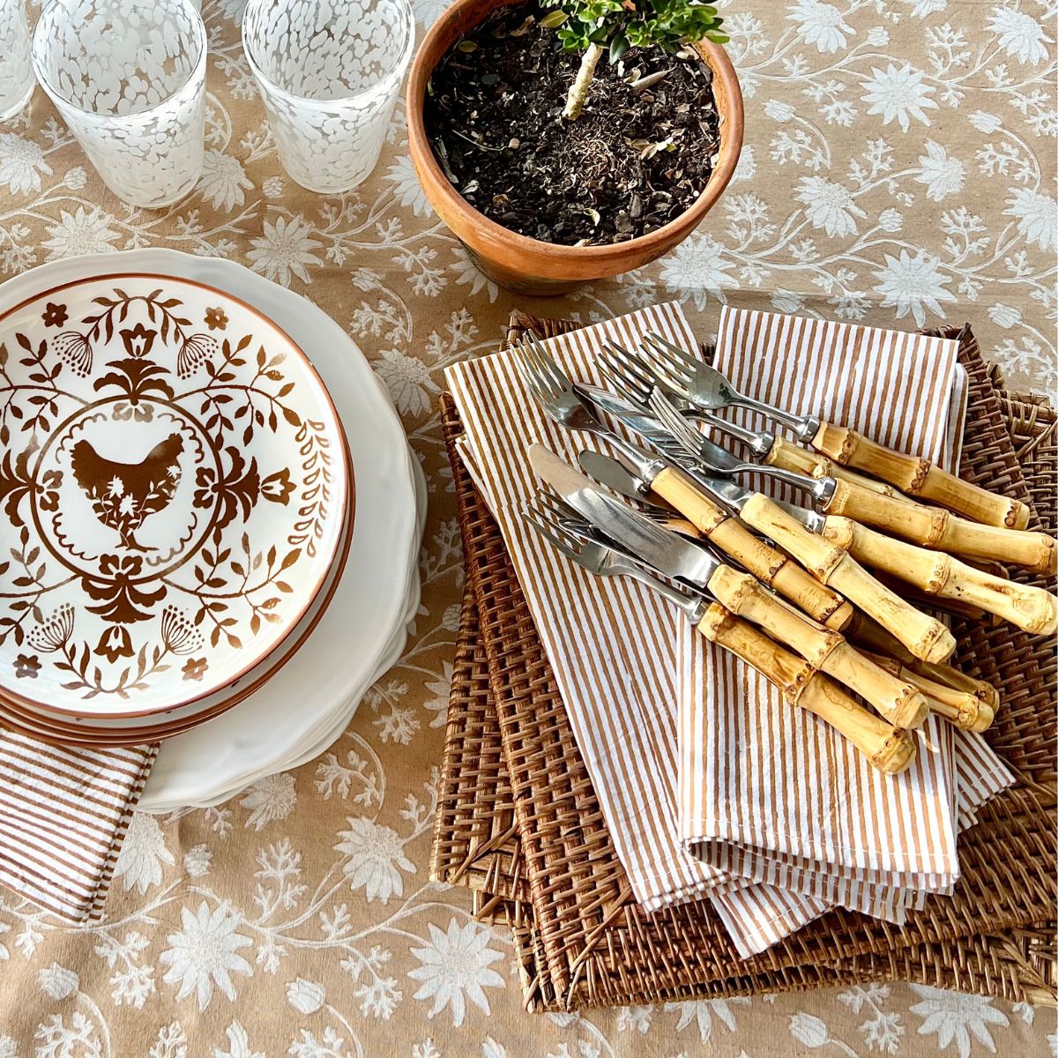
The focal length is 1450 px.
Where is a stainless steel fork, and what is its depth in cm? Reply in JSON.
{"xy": [726, 458], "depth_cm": 69.4}
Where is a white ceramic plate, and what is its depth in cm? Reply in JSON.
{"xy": [345, 709], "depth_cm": 72.6}
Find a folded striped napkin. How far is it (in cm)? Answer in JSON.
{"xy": [750, 710], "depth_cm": 66.4}
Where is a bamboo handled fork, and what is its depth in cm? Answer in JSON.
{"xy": [837, 441], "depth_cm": 68.0}
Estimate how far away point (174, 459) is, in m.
0.724
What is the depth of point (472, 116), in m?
0.729
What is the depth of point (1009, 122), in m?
0.849
